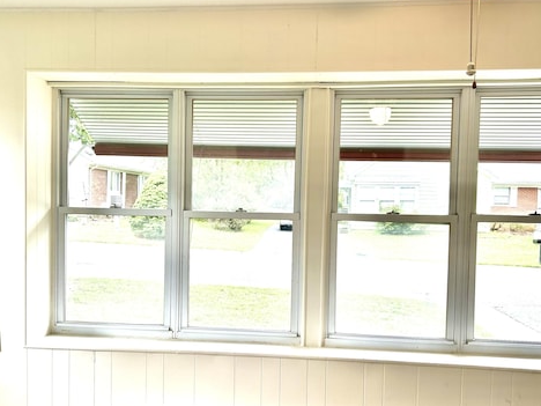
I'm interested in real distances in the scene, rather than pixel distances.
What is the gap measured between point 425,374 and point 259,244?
126cm

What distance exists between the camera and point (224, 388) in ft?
7.44

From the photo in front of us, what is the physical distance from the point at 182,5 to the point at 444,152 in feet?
5.96

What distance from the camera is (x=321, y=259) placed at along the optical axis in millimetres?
2367

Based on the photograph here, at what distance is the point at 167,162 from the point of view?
2.58 meters

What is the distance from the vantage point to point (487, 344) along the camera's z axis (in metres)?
2.38

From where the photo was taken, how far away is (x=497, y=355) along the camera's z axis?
7.73 feet

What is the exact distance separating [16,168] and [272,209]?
5.24 feet

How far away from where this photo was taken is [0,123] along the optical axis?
7.76 feet

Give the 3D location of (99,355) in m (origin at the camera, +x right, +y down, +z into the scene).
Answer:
(-1.05, 0.94, 2.31)

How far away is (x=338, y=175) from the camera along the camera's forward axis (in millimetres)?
2494

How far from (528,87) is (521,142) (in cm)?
33

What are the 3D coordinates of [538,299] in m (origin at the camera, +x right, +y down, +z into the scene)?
(1.67, 0.61, 2.41)

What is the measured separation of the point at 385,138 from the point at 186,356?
185cm

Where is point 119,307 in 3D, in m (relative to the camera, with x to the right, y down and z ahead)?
(-1.02, 0.71, 2.55)

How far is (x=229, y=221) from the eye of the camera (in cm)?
254

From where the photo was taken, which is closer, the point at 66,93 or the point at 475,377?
the point at 475,377

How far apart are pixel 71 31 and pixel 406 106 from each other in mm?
2103

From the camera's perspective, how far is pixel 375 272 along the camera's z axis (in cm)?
247
